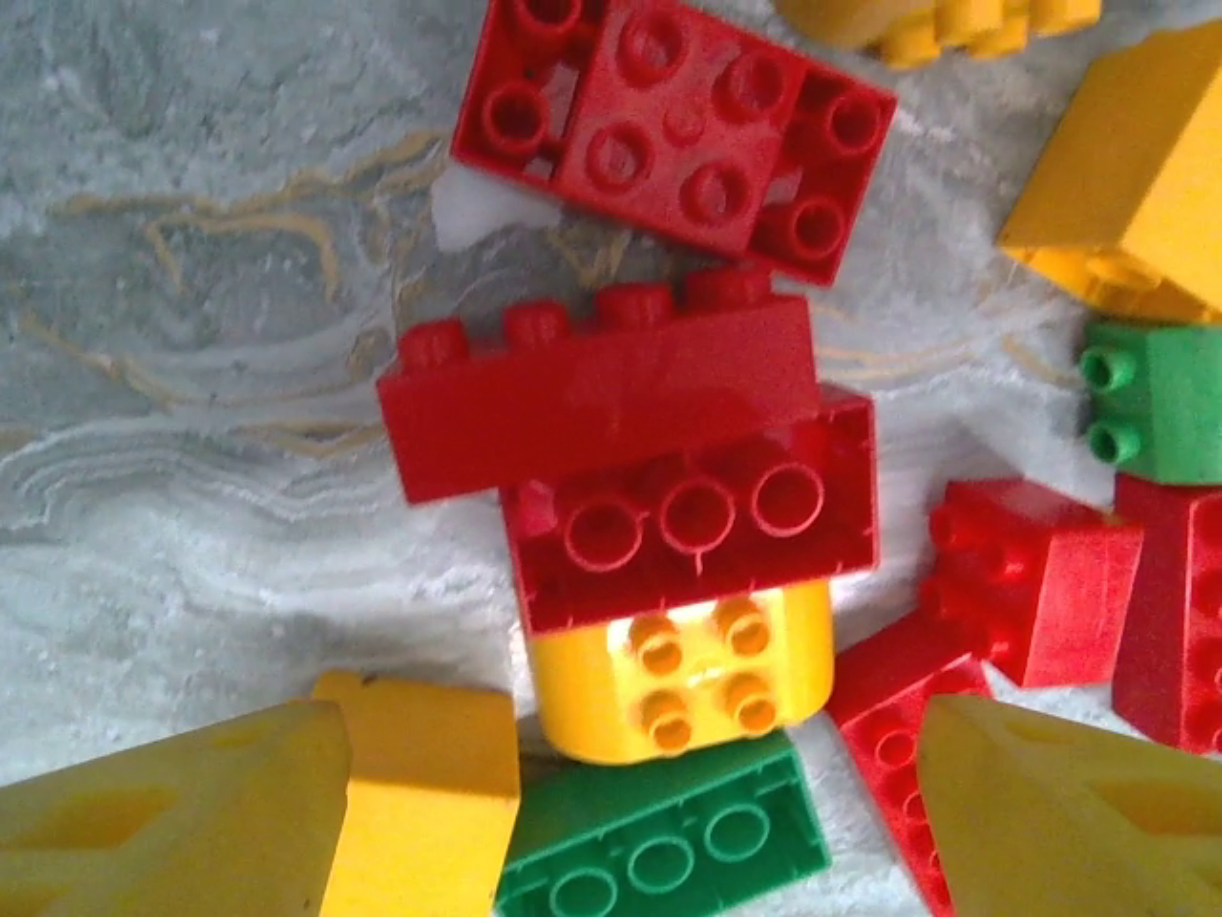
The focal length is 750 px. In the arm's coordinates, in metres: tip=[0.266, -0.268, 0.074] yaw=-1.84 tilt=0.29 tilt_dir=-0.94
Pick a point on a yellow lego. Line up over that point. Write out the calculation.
Yellow lego: at (707, 673)
Spot straight below the gripper: (593, 621)
Error right in the picture ≈ 0.021 m
Error up in the picture ≈ -0.012 m
Picture right, in the arm's axes = (cos(yaw), sin(yaw)) = (cos(-1.84), sin(-1.84)) = (-0.266, -0.964)
Picture up, in the arm's axes = (-sin(yaw), cos(yaw)) = (0.964, -0.266)
Move = error right × picture right + error up × picture up = 0.021 × (-0.266, -0.964) + (-0.012) × (0.964, -0.266) = (-0.017, -0.017) m
Target = tip + move = (0.266, -0.268) + (-0.017, -0.017) = (0.249, -0.285) m
Distance to move = √((-0.017)² + (-0.017)²) = 0.024 m
Lined up before the move (within 0.02 m)? 0.024 ≥ 0.02, so no
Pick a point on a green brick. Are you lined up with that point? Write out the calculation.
Green brick: at (1152, 377)
Spot straight below the gripper: (593, 621)
Error right in the picture ≈ 0.110 m
Error up in the picture ≈ 0.039 m
Picture right, in the arm's axes = (cos(yaw), sin(yaw)) = (cos(-1.84), sin(-1.84)) = (-0.266, -0.964)
Picture up, in the arm's axes = (-sin(yaw), cos(yaw)) = (0.964, -0.266)
Move = error right × picture right + error up × picture up = 0.110 × (-0.266, -0.964) + 0.039 × (0.964, -0.266) = (0.008, -0.116) m
Target = tip + move = (0.266, -0.268) + (0.008, -0.116) = (0.274, -0.384) m
Distance to move = √(0.008² + (-0.116)²) = 0.116 m
Lined up (within 0.02 m)? 0.116 ≥ 0.02, so no
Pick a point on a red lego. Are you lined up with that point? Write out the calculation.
Red lego: at (652, 113)
Spot straight below the gripper: (593, 621)
Error right in the picture ≈ 0.010 m
Error up in the picture ≈ 0.081 m
Picture right, in the arm's axes = (cos(yaw), sin(yaw)) = (cos(-1.84), sin(-1.84)) = (-0.266, -0.964)
Picture up, in the arm's axes = (-sin(yaw), cos(yaw)) = (0.964, -0.266)
Move = error right × picture right + error up × picture up = 0.010 × (-0.266, -0.964) + 0.081 × (0.964, -0.266) = (0.075, -0.031) m
Target = tip + move = (0.266, -0.268) + (0.075, -0.031) = (0.341, -0.299) m
Distance to move = √(0.075² + (-0.031)²) = 0.081 m
Lined up (within 0.02 m)? 0.081 ≥ 0.02, so no
